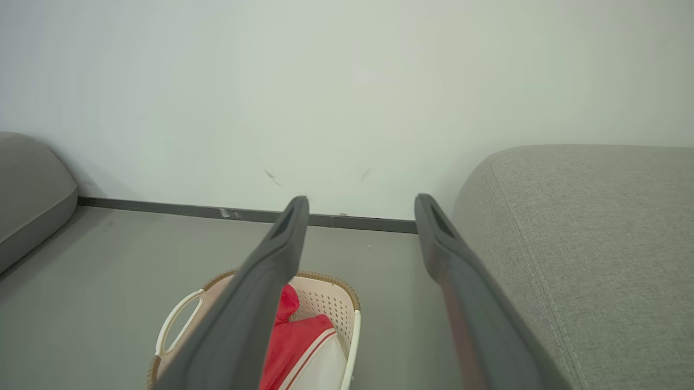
Question: How far off is the spot at 542,317 from whoever took this picture in centimetres? Write numbers in words.
Answer: twenty-two centimetres

Question: what's the gap in depth from the spot at 322,326 to the spot at 226,173
Measure in centimetres. Write numbers in words.
Answer: twenty-five centimetres

Question: For this image, determine the depth of the spot at 187,155. Measure in centimetres. Write numbers in words.
Answer: seventy-three centimetres

Question: What's the as-the-crow-flies distance from the spot at 226,173 to the spot at 542,317 in centimetres? Write numbers in words.
Answer: seventy-three centimetres

Question: How do the spot at 354,180 and the spot at 207,240 compare, which is closer to the camera?
Answer: the spot at 354,180

